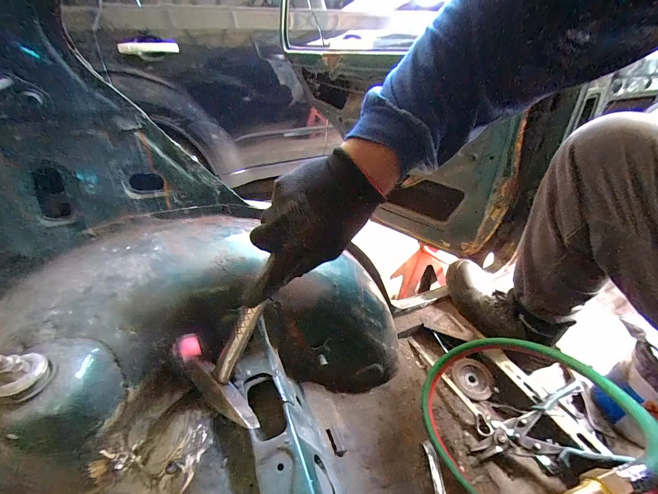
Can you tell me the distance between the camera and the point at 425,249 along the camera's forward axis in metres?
1.253

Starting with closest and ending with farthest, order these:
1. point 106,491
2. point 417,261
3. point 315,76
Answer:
point 106,491 < point 315,76 < point 417,261

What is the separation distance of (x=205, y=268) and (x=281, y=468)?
0.732 ft

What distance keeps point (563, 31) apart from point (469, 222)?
656 millimetres

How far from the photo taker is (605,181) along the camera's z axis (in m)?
0.447

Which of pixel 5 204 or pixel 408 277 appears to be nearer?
pixel 5 204

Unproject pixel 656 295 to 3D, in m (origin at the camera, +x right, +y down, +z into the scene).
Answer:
(0.431, 0.064, 0.388)

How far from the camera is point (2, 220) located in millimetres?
316

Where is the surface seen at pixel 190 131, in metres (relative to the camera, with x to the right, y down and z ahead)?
(-0.775, -0.641, 1.644)

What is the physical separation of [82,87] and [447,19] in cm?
34.7

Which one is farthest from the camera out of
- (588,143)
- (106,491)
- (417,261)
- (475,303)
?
(417,261)

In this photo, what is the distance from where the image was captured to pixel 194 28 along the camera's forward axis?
5.236 ft

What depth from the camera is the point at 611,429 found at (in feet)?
2.114

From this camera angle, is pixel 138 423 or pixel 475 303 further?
pixel 475 303

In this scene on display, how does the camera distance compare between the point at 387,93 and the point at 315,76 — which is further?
the point at 315,76

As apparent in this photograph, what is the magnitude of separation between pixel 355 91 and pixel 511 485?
1029mm

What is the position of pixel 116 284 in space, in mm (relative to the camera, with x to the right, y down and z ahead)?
(-219, 38, 304)

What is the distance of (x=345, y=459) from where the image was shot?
1.322 ft

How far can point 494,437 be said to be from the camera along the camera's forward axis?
0.538m

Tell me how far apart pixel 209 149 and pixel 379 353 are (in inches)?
64.43

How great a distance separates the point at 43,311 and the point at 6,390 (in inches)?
3.69

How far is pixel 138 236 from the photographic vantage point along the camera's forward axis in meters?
0.358

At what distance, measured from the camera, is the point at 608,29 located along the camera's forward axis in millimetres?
256
